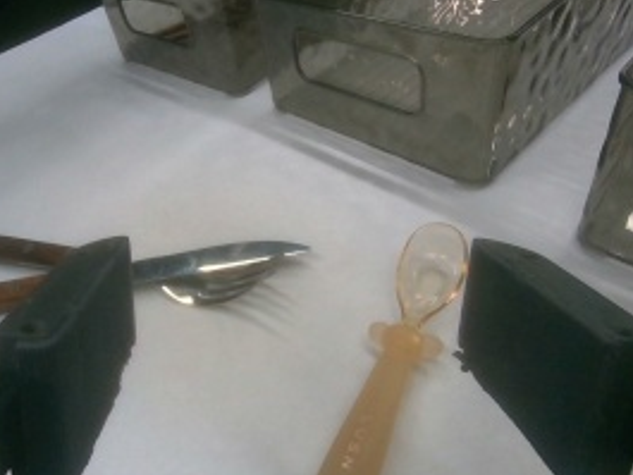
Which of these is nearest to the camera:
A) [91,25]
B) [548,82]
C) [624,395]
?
[624,395]

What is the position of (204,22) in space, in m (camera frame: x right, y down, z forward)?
(-0.073, -0.139, 0.328)

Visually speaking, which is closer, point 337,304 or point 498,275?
point 498,275

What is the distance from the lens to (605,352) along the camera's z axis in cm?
7.1

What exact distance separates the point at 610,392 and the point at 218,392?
15.5 centimetres

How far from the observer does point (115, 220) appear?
27.8 centimetres

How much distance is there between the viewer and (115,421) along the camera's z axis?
195mm

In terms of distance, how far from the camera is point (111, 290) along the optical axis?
83 mm

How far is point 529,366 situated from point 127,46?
41.3 centimetres

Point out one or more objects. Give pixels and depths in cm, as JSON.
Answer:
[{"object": "translucent spoon", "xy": [390, 378], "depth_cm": 18.9}]

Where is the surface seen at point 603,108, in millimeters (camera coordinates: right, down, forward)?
(153, -70, 302)

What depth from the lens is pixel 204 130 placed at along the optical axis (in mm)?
334

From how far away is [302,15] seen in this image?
270mm

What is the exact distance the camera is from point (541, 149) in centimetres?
28.4

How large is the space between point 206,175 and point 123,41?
191 mm

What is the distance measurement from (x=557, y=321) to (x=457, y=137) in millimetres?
186

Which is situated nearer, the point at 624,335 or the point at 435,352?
the point at 624,335

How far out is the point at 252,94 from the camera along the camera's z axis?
0.357 metres
